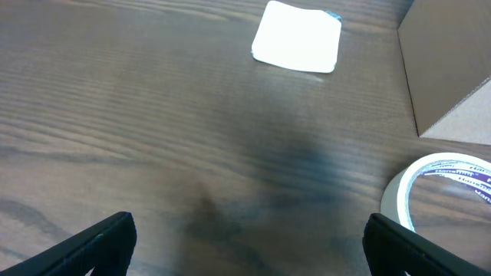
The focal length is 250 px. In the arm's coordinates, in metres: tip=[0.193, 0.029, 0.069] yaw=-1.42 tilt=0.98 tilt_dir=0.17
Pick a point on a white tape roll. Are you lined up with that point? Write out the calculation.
White tape roll: at (459, 167)
Going straight down, the gripper lands at: (247, 249)
Gap right in the picture: about 0.146 m
Gap up in the picture: about 0.051 m
Picture right, in the arm's axes = (cos(yaw), sin(yaw)) = (cos(-1.42), sin(-1.42)) = (0.150, -0.989)
Picture up, in the arm's axes = (-sin(yaw), cos(yaw)) = (0.989, 0.150)
Move = gap right * picture right + gap up * picture up = 0.146 * (0.150, -0.989) + 0.051 * (0.989, 0.150) = (0.072, -0.137) m
Goal = tip + move = (0.193, 0.029) + (0.072, -0.137) = (0.265, -0.108) m
Length of the move = sqrt(0.072^2 + (-0.137)^2) = 0.155 m
Lined up (within 0.02 m)? 0.155 >= 0.02, so no
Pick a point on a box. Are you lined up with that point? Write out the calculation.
Box: at (446, 25)
Going straight down, the gripper lands at: (247, 249)
Gap right in the picture: about 0.143 m
Gap up in the picture: about 0.143 m
Picture right, in the arm's axes = (cos(yaw), sin(yaw)) = (cos(-1.42), sin(-1.42)) = (0.150, -0.989)
Picture up, in the arm's axes = (-sin(yaw), cos(yaw)) = (0.989, 0.150)
Move = gap right * picture right + gap up * picture up = 0.143 * (0.150, -0.989) + 0.143 * (0.989, 0.150) = (0.163, -0.120) m
Goal = tip + move = (0.193, 0.029) + (0.163, -0.120) = (0.356, -0.091) m
Length of the move = sqrt(0.163^2 + (-0.120)^2) = 0.202 m
Lined up (within 0.02 m)? 0.202 >= 0.02, so no
